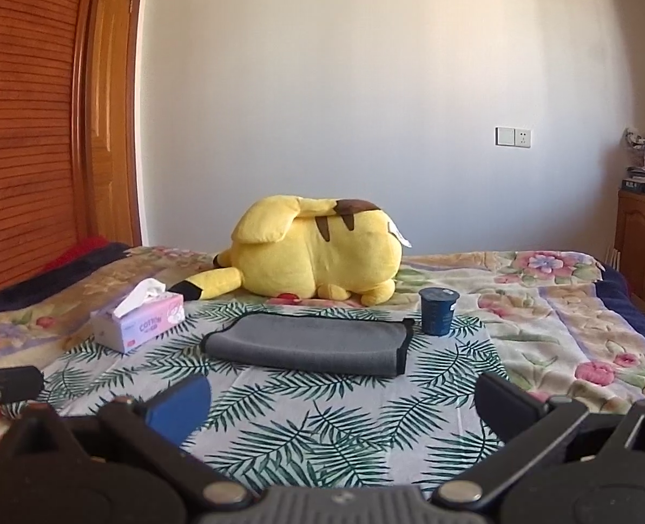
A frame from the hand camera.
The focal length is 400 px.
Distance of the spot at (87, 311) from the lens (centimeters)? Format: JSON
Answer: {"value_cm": 71}
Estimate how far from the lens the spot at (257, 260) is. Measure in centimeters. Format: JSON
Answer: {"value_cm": 83}
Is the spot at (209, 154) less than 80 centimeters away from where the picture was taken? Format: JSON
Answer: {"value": false}
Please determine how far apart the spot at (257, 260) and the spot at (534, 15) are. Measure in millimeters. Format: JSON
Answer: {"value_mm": 1694}
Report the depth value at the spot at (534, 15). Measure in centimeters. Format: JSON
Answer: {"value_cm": 141}
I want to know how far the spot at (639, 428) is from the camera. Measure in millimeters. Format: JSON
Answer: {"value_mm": 63}
